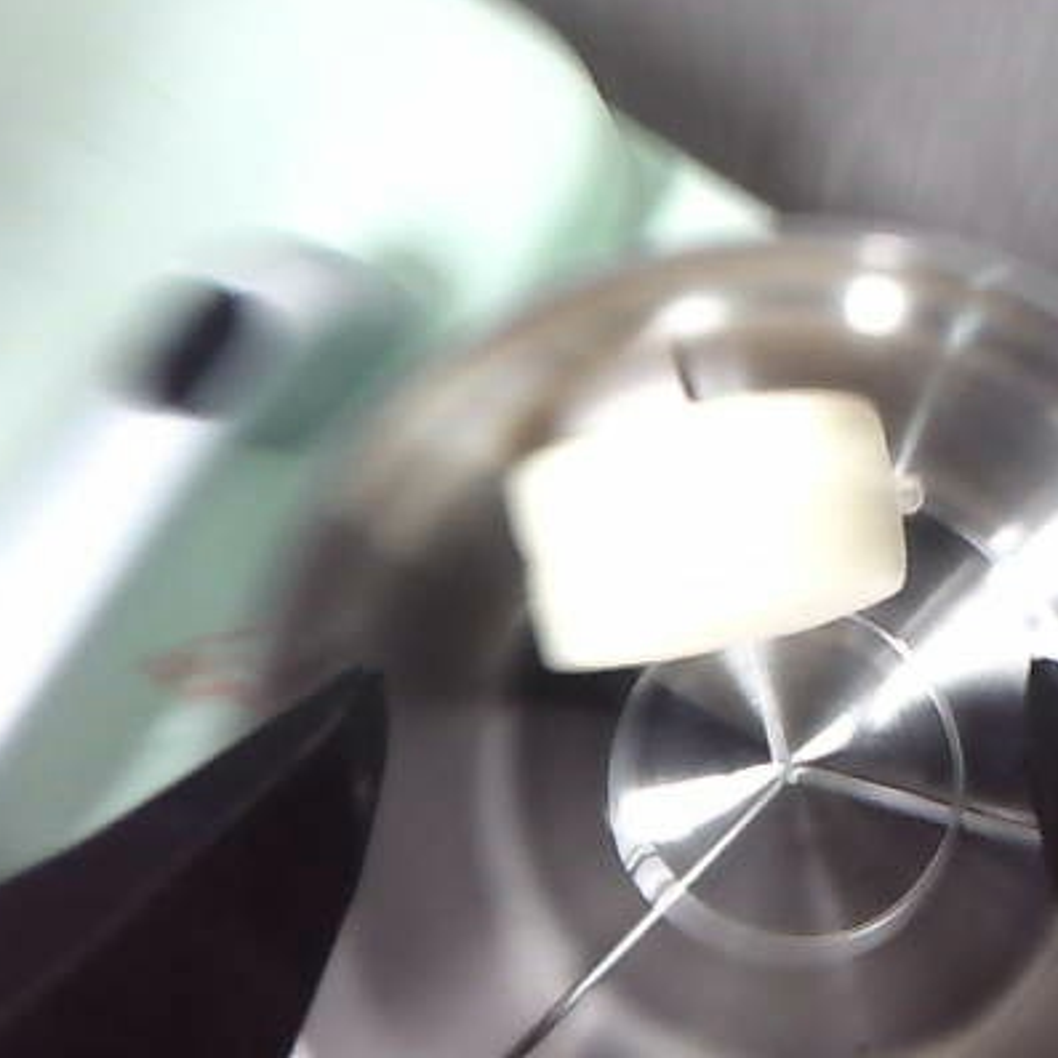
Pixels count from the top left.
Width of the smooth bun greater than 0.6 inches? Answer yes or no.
Yes.
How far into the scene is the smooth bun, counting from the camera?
6.6 inches.
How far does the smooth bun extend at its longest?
2.2 inches.
